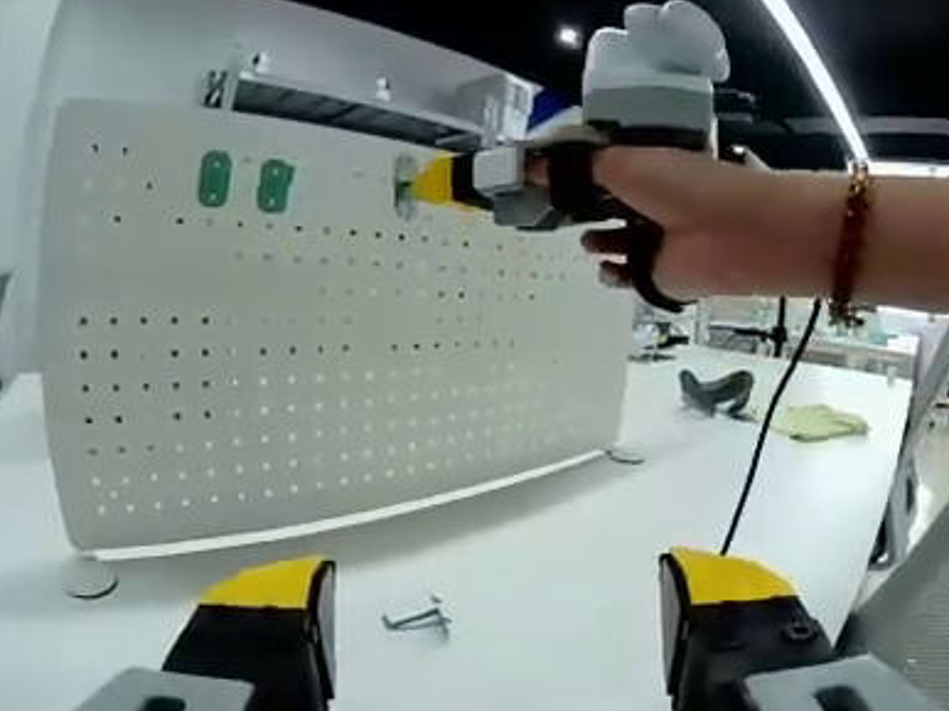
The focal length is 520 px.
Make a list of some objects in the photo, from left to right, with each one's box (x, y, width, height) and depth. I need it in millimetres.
1. white pegboard: [39, 101, 593, 450]; 393 mm
2. green plastic hook plate: [197, 150, 37, 57]; 358 mm
3. green plastic hook plate: [256, 160, 39, 54]; 392 mm
4. yellow-green cloth: [772, 403, 96, 40]; 890 mm
5. beaded bracelet: [829, 162, 44, 165]; 160 mm

